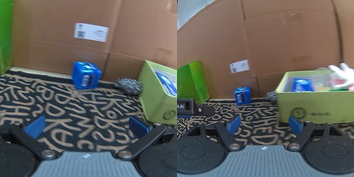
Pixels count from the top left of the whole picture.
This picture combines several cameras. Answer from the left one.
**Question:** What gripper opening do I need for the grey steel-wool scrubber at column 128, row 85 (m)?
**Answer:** approximately 0.044 m

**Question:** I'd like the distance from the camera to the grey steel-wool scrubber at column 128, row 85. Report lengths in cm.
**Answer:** approximately 34.9 cm

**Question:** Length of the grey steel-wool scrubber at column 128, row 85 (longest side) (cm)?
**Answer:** approximately 8.1 cm

